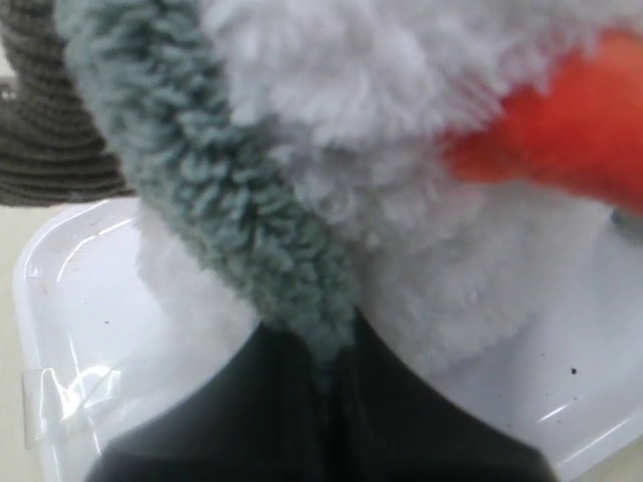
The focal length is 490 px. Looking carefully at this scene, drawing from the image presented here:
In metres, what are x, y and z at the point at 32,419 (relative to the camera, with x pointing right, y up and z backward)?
(-0.115, -0.081, -0.201)

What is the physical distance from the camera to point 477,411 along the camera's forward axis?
177 mm

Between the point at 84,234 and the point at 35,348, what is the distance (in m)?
0.054

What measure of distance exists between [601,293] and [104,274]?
207 mm

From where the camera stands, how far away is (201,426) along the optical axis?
0.061 meters

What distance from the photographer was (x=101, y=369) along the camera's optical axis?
0.202m

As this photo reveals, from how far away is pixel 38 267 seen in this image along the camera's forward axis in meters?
0.228

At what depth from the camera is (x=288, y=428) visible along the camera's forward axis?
6.1cm

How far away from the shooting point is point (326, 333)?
91mm

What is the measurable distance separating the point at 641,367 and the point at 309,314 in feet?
0.488

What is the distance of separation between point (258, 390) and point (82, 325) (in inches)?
6.66

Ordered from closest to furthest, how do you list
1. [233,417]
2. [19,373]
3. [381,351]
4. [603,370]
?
[233,417] → [381,351] → [603,370] → [19,373]

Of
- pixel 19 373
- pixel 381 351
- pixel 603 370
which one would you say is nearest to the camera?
pixel 381 351

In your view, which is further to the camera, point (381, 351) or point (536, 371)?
point (536, 371)

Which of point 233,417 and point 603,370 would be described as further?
point 603,370

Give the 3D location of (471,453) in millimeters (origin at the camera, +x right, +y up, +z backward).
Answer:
(16, -25, -54)

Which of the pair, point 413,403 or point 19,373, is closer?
point 413,403

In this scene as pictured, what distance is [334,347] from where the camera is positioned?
0.087 m

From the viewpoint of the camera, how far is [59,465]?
190 mm

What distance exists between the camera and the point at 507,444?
0.188ft

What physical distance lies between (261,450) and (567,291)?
174 millimetres

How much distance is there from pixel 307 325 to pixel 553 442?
0.124m

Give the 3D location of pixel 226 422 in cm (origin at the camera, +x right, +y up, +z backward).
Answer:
(-1.2, -2.5, -6.2)
